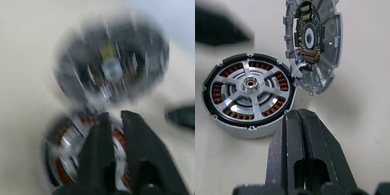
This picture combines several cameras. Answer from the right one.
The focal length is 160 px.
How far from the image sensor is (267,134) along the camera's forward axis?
15.4 cm

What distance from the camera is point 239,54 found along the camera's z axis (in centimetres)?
17.8

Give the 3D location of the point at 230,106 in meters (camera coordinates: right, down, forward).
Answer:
(-0.058, 0.009, 0.146)

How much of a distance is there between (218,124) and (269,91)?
0.057 m

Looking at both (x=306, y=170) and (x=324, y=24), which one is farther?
(x=324, y=24)

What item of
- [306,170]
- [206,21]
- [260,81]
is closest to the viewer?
[306,170]

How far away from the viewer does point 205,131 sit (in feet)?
0.500

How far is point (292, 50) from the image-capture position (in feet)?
0.549

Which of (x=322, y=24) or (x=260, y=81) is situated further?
(x=260, y=81)

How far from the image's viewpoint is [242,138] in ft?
0.508

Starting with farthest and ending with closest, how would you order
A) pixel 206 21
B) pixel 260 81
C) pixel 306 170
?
pixel 260 81, pixel 206 21, pixel 306 170

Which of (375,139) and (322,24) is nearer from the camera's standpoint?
(322,24)

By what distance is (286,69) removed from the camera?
0.591 feet

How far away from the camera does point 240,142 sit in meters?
0.154

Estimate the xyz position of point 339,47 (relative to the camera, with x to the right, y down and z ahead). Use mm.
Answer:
(30, -32, 104)

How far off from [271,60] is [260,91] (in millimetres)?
47

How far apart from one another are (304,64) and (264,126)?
0.221ft

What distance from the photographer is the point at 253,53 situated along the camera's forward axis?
0.181m

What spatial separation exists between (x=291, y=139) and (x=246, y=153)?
0.096 meters

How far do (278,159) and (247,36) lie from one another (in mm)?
102

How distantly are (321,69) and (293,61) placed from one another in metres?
0.050

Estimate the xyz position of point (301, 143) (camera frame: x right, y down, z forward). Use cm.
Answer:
(0.4, 2.0, 6.8)

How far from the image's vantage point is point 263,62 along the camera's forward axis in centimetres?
18.1
